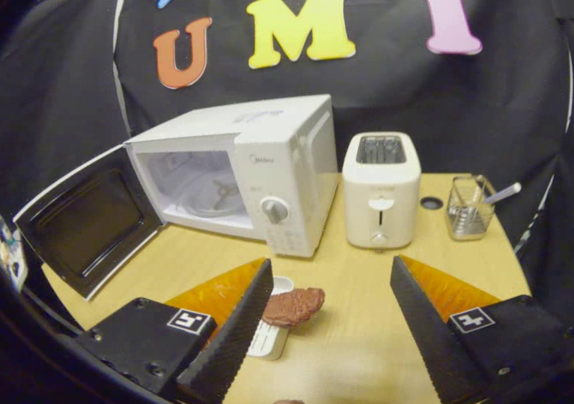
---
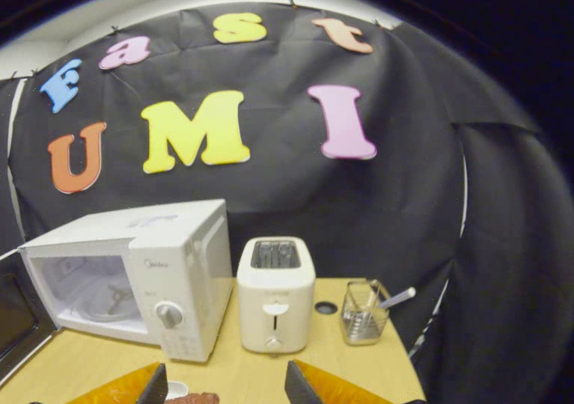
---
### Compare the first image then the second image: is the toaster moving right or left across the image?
left

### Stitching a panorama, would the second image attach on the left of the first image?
no

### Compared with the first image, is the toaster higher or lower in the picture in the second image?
lower

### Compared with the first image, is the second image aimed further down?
no

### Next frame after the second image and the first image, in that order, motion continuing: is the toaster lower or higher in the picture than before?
higher

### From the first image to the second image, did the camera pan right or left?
right

